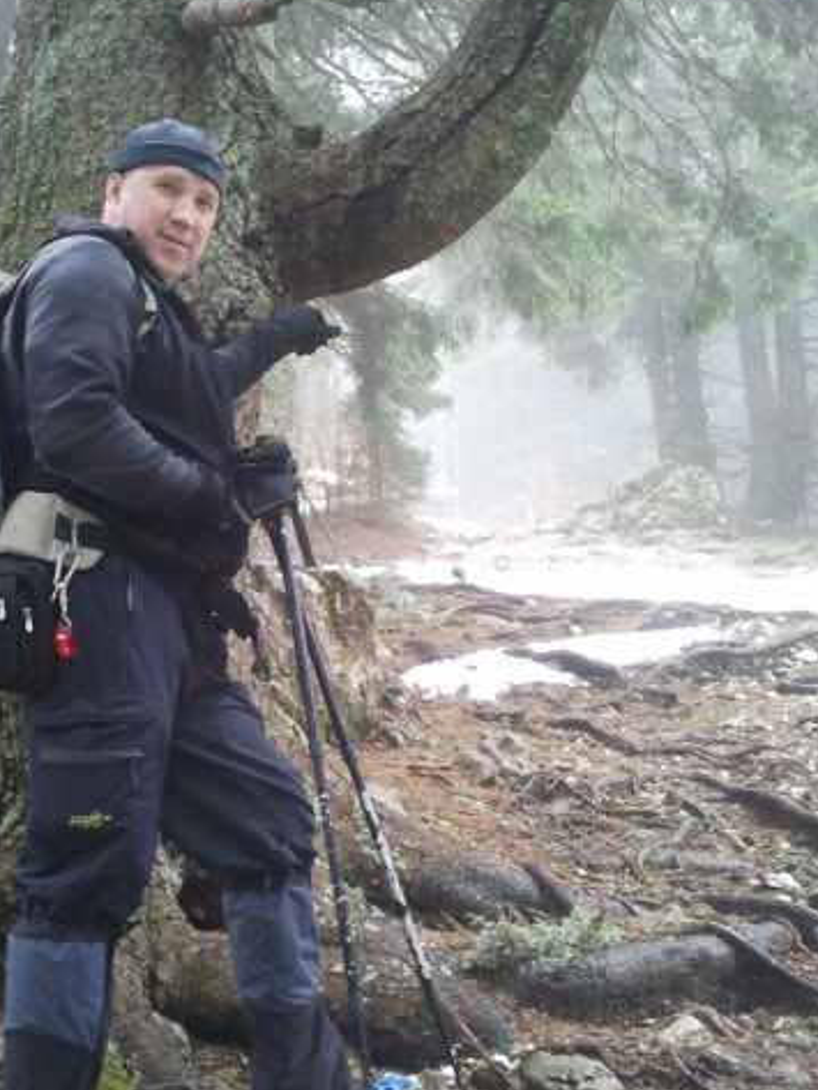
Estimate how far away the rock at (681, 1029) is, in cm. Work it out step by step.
Edges: (658, 1032), (711, 1032)
Real size: about 18.5 cm
Size in the image = 711 - 658 = 53 px
Focal length: about 1140 px
Depth = focal length * real size / size in the image = 1140 * 18.5 / 53 = 397.9 cm
